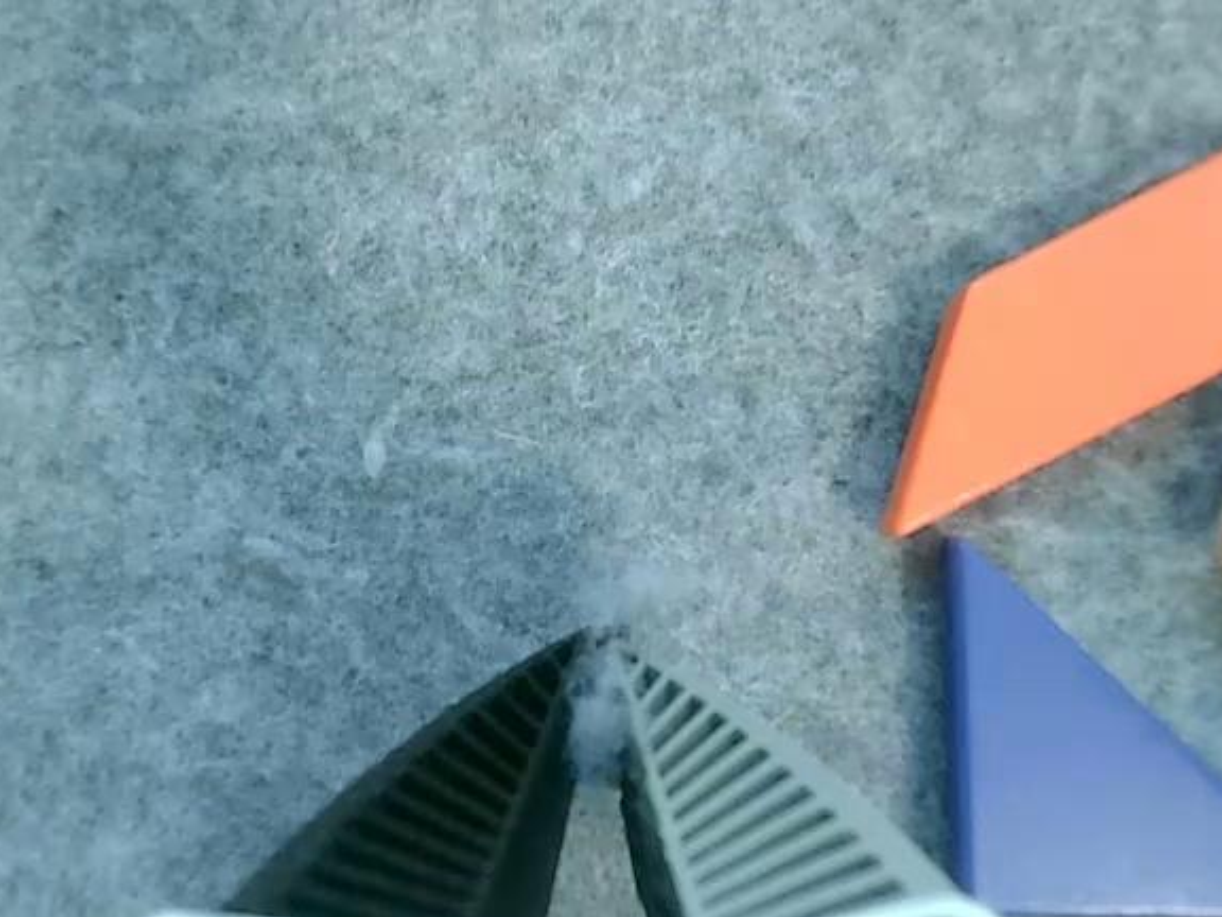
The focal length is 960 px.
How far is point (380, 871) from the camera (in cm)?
8.8
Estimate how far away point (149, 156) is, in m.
0.14
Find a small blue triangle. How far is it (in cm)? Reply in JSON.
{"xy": [1089, 816], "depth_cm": 11.7}
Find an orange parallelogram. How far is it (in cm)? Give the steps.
Pixel: (1123, 313)
Endpoints: (1048, 243), (1137, 415)
Apparent span = √((1137 - 1048)² + (415 - 243)²) = 194 px
Physical span ≈ 2.4 cm
Distance from the camera = focal length × physical span / apparent span = 960 × 2.4 / 194 = 11.9 cm
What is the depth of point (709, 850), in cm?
8.8
